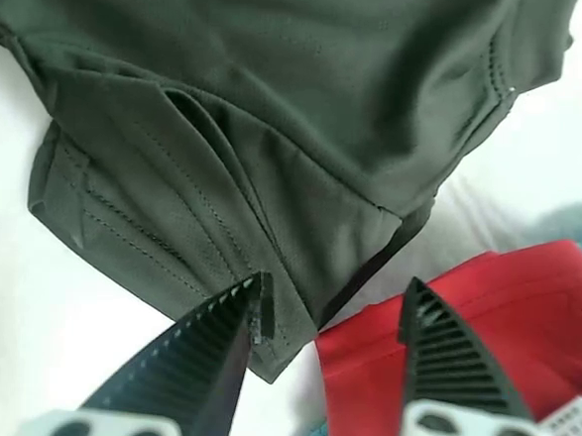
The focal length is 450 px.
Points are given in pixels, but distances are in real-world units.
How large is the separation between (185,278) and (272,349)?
0.140 feet

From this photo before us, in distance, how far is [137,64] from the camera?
0.480ft

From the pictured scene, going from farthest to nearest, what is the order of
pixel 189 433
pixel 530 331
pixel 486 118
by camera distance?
pixel 486 118
pixel 530 331
pixel 189 433

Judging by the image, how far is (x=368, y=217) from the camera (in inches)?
6.42

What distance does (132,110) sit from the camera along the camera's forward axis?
0.144 meters

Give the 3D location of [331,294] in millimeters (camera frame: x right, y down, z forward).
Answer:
(16, 30, 171)

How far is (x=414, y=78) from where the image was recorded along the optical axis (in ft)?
0.517

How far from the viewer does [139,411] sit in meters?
0.078

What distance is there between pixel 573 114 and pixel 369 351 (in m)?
0.125

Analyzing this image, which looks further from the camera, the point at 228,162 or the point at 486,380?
the point at 228,162

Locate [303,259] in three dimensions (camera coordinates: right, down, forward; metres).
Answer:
(0.005, 0.016, 0.168)

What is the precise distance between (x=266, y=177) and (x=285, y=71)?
0.037m

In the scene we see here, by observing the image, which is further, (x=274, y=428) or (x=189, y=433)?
(x=274, y=428)

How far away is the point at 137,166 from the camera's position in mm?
151

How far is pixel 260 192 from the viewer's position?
0.526 feet

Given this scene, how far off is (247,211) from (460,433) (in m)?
0.104

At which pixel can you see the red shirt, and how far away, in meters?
(525, 304), 0.143 meters

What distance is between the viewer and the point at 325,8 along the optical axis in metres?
0.150
